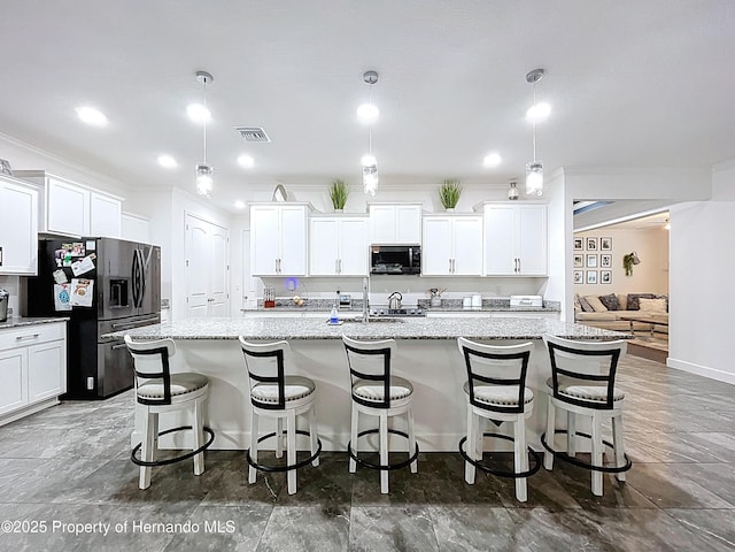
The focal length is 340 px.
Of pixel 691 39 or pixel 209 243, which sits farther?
pixel 209 243

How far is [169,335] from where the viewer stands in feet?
7.67

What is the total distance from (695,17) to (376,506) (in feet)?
10.7

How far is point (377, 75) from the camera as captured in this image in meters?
2.43

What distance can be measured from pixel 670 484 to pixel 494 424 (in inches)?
41.6

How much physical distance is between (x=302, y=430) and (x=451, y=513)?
3.91ft

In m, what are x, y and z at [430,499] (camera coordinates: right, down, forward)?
(0.37, 1.31, 2.00)

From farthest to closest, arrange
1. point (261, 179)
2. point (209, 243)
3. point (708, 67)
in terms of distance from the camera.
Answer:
point (209, 243)
point (261, 179)
point (708, 67)

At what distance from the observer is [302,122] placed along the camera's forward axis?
3.20 meters

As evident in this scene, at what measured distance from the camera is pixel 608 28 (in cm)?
197

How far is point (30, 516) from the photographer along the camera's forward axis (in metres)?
1.88

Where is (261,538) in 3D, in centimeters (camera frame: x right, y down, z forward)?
(-53, 131, 171)

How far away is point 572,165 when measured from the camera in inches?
172

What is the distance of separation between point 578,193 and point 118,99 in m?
5.13

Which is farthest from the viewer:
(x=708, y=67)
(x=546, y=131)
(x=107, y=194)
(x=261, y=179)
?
(x=261, y=179)

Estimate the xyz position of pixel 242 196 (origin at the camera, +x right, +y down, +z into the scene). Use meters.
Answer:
(-2.16, -1.38, 5.93)

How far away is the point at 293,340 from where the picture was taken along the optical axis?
99.3 inches

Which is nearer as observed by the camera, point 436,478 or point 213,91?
point 436,478

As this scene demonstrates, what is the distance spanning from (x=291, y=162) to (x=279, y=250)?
1.26m

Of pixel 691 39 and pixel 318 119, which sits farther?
pixel 318 119

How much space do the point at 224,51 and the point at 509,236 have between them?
4.09 meters

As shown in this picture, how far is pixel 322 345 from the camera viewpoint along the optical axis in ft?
8.43

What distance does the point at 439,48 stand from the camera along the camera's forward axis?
217 centimetres
